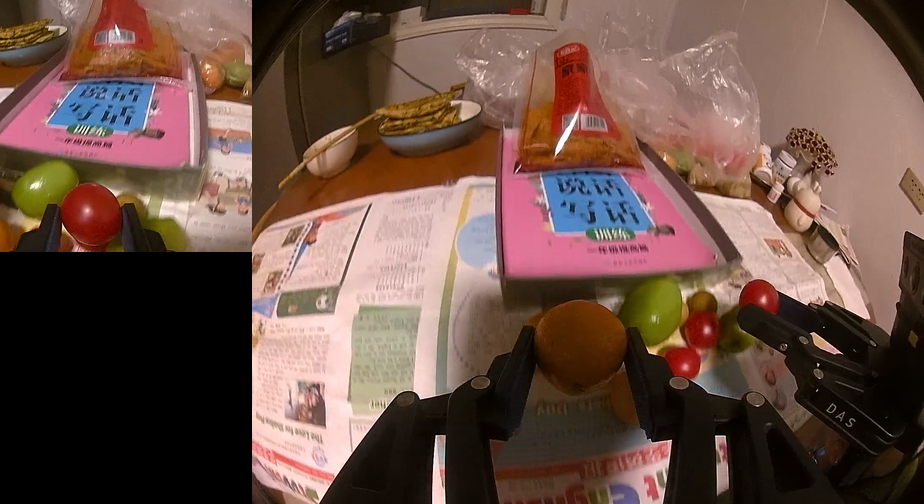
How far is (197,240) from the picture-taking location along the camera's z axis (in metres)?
0.165

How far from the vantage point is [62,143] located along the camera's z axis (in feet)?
0.808

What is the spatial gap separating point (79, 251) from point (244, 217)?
135 mm

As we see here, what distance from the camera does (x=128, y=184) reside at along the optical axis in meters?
0.195

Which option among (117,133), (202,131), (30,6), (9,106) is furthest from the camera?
(30,6)

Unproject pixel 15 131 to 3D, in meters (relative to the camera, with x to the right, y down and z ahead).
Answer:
(-0.127, 0.005, 0.265)

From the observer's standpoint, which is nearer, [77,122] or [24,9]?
[77,122]

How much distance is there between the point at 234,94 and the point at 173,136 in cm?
15.6

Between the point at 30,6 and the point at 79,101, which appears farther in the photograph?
the point at 30,6

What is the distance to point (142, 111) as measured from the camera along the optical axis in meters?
0.291

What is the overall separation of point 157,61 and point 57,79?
0.156 meters

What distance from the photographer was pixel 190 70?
35.3cm

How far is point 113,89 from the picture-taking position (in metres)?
0.339

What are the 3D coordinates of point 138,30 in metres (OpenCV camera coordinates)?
(0.022, -0.142, 0.348)

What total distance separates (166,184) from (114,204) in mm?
85

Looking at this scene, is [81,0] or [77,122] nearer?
[77,122]

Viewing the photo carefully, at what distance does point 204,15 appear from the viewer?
0.314m

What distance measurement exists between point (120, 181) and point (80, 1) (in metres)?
0.444

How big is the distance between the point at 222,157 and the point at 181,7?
8.68 inches

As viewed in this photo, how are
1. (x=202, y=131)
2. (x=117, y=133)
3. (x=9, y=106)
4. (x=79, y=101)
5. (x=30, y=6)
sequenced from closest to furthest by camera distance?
(x=202, y=131) → (x=117, y=133) → (x=9, y=106) → (x=79, y=101) → (x=30, y=6)

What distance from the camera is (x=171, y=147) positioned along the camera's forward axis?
0.235 meters

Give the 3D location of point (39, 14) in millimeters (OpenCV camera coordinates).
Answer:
(-498, -686, 1310)

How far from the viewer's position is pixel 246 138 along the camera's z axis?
258 mm
